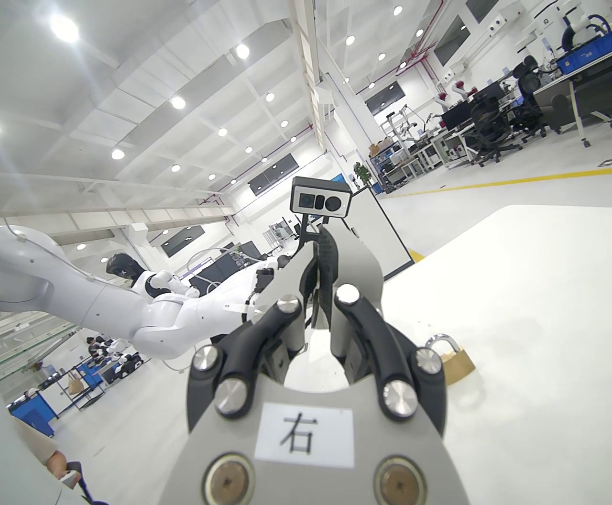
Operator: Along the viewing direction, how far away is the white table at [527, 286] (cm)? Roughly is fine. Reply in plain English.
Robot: Roughly 31 centimeters from the viewpoint.
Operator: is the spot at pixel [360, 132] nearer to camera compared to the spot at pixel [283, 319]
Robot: Nope.
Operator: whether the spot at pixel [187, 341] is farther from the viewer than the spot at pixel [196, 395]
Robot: Yep.
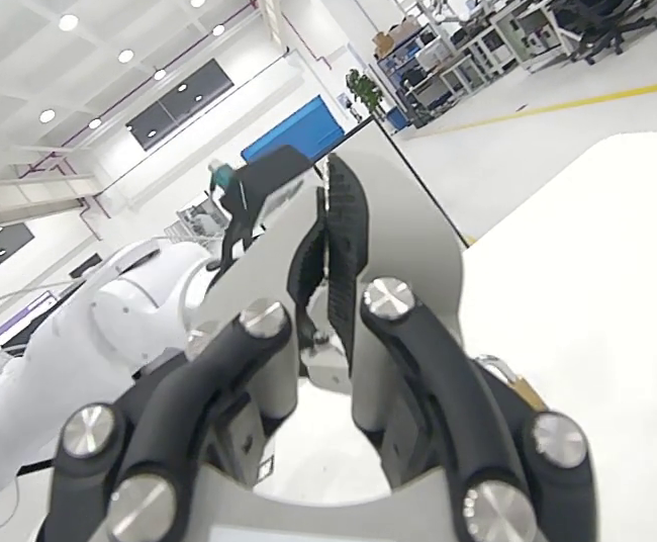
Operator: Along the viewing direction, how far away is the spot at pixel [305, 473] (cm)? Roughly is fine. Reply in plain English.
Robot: Roughly 52 centimeters from the viewpoint.
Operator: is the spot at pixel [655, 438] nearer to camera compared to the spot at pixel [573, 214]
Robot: Yep.
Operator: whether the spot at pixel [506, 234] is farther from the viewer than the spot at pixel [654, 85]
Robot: Nope.
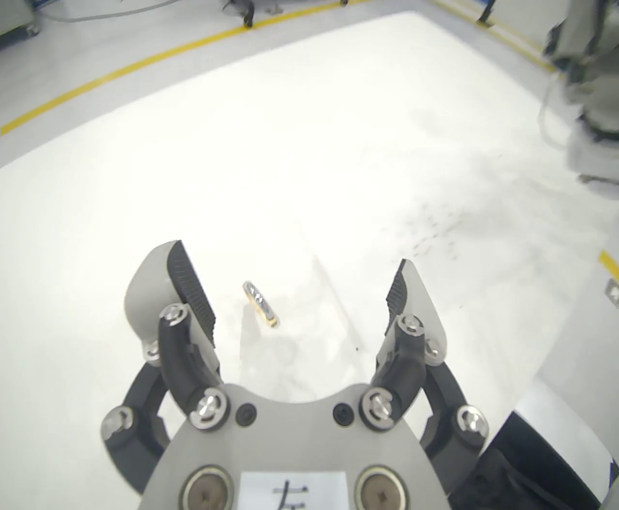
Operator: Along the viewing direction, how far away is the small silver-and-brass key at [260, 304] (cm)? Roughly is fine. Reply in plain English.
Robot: Roughly 17 centimeters from the viewpoint.
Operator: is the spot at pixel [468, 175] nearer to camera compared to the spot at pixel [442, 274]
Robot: Nope.
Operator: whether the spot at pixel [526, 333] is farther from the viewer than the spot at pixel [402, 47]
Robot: Nope.
